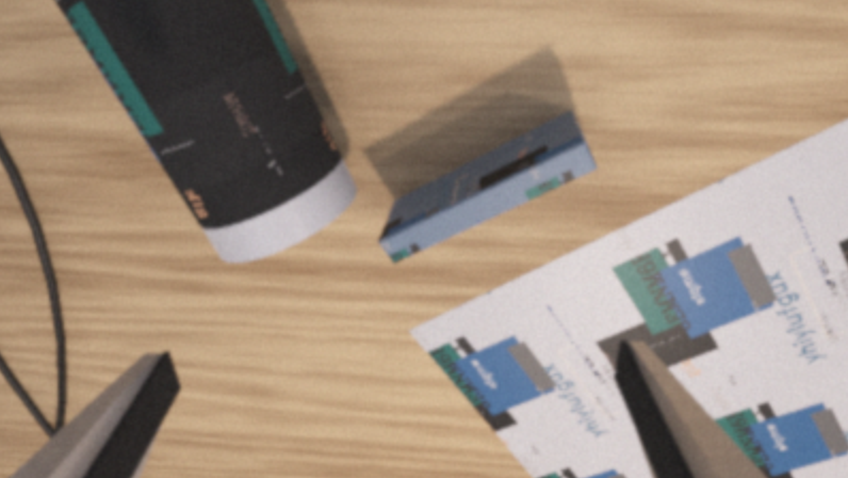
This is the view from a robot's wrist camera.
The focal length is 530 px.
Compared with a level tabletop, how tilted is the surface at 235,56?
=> Around 51°.
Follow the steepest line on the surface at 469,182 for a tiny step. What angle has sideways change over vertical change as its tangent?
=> Around 0°.
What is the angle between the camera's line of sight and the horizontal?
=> Around 59°.
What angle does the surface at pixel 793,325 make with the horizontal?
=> Around 0°.
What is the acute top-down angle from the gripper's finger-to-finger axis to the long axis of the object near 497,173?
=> Around 30°.
